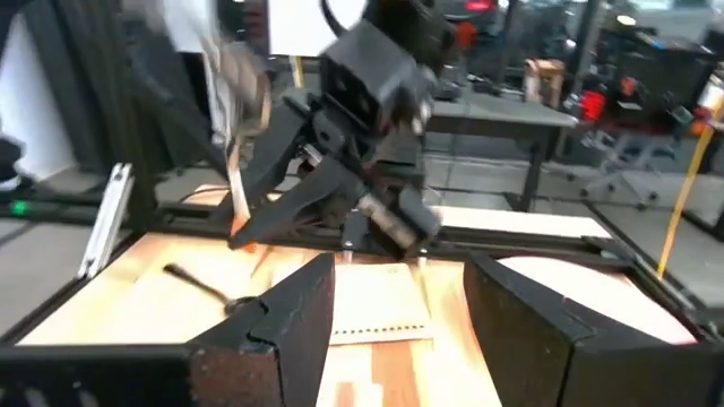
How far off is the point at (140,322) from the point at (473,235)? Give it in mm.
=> Measured point to point, the point at (473,235) and the point at (140,322) are 463 mm apart.
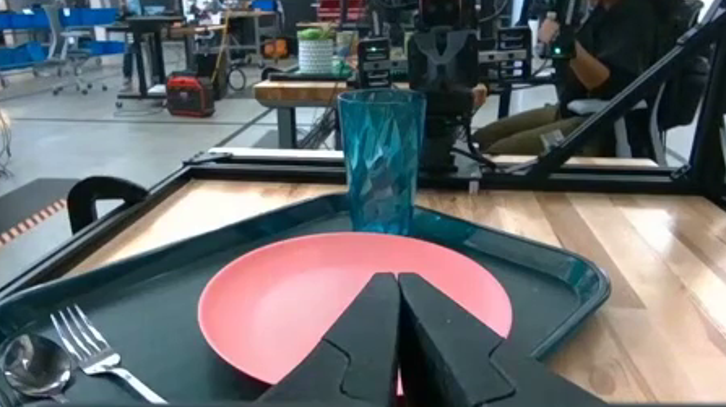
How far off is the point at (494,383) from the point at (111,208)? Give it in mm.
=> Measured point to point, the point at (111,208) and the point at (494,383) are 676 mm apart.
